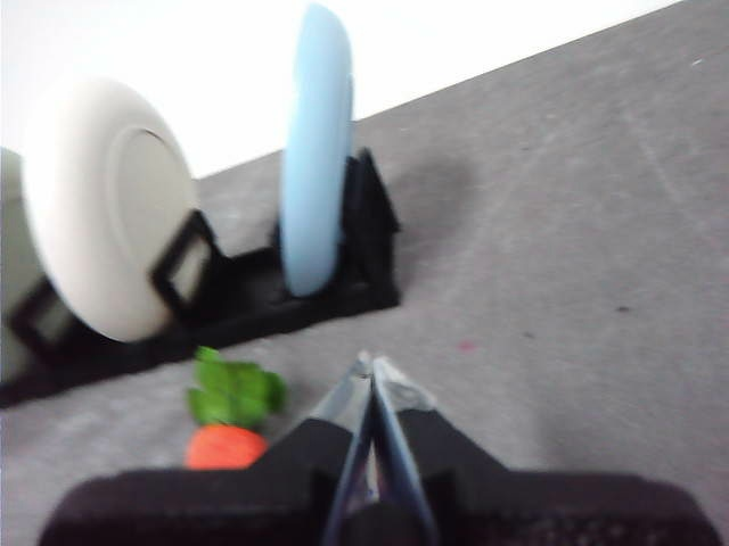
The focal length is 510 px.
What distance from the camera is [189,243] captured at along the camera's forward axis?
16.83 inches

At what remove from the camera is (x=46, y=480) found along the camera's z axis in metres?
0.355

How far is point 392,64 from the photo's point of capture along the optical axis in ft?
2.340

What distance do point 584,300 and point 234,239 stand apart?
0.397 metres

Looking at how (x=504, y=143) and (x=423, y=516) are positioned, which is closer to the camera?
(x=423, y=516)

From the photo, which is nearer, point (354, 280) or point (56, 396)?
point (354, 280)

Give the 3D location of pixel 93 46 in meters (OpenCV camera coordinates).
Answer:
(-0.376, -0.304, 0.693)

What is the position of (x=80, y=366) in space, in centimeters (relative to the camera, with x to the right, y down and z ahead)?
(-24.4, 8.0, 43.0)

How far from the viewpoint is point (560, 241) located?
0.362 m

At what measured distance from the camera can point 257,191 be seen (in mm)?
675

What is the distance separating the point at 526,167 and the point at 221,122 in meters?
0.478

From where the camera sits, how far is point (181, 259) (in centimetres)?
41.3

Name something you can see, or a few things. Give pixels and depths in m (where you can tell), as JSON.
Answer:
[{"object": "rack", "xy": [283, 294]}, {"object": "carrot", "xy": [223, 443], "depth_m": 0.271}]

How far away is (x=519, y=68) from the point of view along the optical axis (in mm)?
686

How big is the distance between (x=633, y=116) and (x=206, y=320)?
0.417 metres

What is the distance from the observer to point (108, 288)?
33.9 cm

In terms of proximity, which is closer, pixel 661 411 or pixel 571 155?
pixel 661 411

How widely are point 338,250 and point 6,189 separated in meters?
0.276
